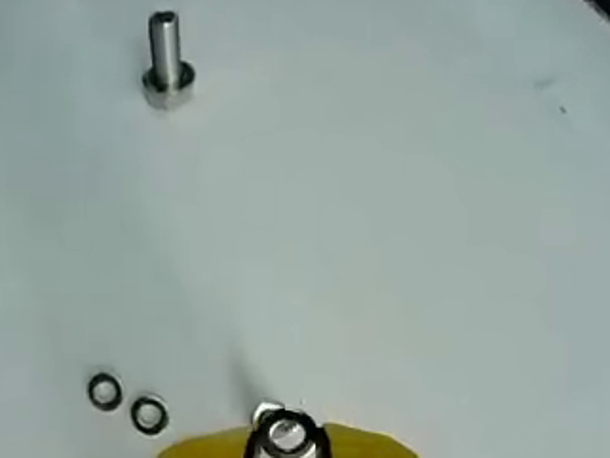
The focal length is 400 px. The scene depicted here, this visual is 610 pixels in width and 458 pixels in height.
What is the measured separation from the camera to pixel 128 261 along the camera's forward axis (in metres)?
0.200

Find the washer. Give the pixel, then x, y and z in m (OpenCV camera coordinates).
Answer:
[285, 434], at (-0.005, 0.066, 0.118)

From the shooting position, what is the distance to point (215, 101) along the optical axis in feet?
0.867

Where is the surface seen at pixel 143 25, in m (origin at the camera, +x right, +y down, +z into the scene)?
(-0.135, -0.179, 0.296)

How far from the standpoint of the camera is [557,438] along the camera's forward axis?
0.198 metres

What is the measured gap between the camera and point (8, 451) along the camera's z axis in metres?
0.138

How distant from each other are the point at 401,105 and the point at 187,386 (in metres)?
0.249

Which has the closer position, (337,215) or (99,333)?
(99,333)

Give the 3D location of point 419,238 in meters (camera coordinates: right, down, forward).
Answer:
(0.071, 0.005, 0.243)

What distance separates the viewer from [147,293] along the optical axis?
19.5cm

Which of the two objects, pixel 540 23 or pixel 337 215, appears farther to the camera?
pixel 540 23

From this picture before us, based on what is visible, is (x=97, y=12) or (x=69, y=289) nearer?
(x=69, y=289)

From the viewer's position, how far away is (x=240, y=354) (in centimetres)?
19.0

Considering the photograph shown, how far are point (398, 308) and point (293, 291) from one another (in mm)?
60

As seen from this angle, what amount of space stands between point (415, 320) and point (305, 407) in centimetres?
7.9

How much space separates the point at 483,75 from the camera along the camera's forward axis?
35.2cm

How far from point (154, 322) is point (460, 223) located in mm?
198

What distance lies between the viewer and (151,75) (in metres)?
0.241

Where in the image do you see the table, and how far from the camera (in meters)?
(449, 154), 0.283 meters
